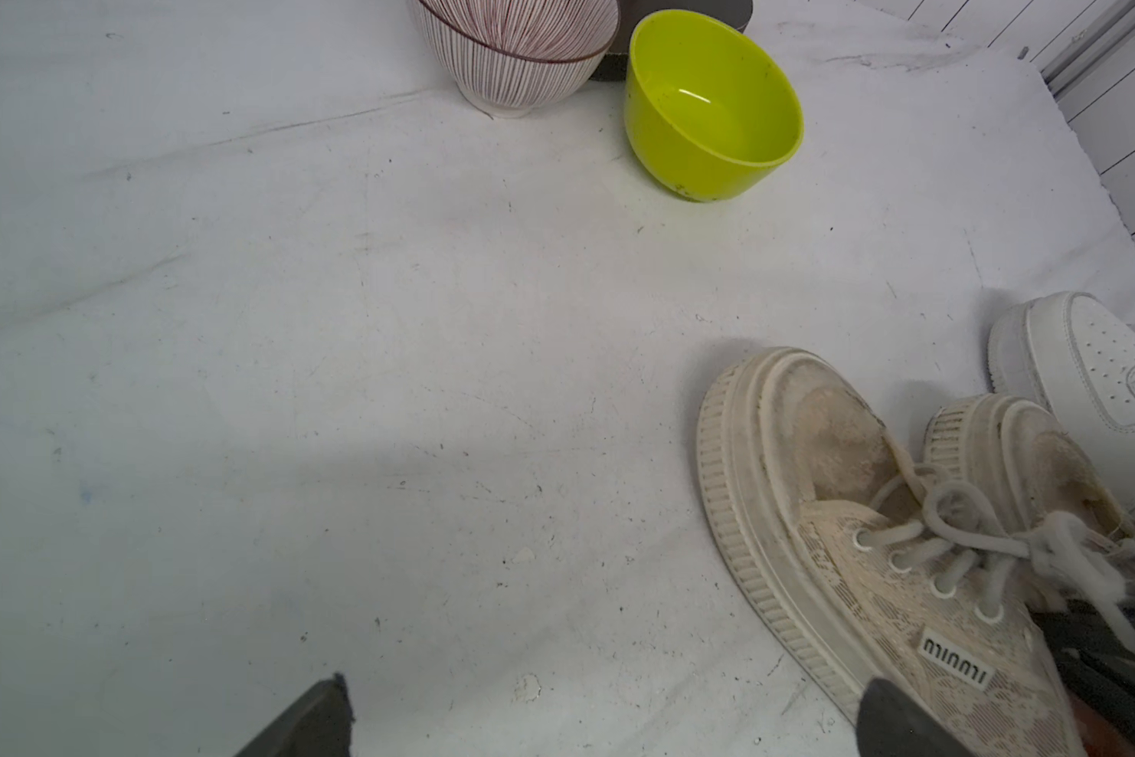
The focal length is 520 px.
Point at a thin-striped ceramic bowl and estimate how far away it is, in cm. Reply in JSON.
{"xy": [516, 14], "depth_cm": 30.2}
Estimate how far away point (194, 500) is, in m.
0.182
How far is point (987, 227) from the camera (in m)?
0.439
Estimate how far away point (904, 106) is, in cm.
46.8
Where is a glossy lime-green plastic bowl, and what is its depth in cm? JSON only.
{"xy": [715, 126], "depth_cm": 34.5}
